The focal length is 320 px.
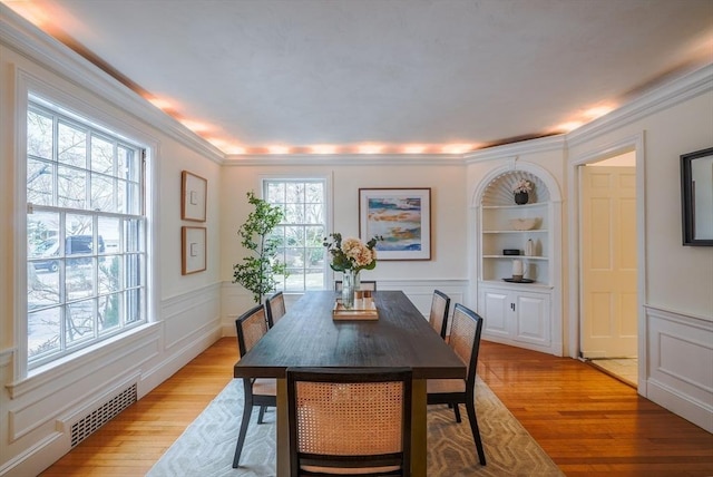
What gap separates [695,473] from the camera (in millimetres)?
1881

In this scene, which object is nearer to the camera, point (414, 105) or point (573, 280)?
point (414, 105)

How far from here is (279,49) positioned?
2.07 metres

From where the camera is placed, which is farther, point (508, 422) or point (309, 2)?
point (508, 422)

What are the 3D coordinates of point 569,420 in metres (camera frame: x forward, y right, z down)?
(2.43, 1.60, 1.36)

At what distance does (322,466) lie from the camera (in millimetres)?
1268

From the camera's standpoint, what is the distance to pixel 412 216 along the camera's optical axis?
14.9ft

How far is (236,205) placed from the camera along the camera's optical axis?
454cm

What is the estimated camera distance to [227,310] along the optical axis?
14.8 ft

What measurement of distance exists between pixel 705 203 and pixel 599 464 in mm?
1907

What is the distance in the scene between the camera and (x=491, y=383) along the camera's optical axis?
304cm

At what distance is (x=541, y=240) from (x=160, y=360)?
14.6 feet

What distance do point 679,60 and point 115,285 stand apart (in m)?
4.52

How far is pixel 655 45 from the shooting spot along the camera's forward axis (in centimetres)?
204

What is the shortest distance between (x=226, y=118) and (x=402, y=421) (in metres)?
3.22

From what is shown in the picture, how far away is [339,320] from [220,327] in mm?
2906

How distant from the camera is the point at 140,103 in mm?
2689

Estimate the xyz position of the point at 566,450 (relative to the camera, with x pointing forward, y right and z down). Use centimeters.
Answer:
(208, 135, 137)

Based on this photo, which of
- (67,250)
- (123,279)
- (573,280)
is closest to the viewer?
(67,250)

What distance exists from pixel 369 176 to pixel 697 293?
3.44 meters

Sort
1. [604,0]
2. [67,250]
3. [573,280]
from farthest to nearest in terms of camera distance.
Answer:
[573,280]
[67,250]
[604,0]

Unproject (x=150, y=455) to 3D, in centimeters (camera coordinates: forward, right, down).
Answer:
(205, -130, 137)

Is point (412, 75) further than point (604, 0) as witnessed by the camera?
Yes
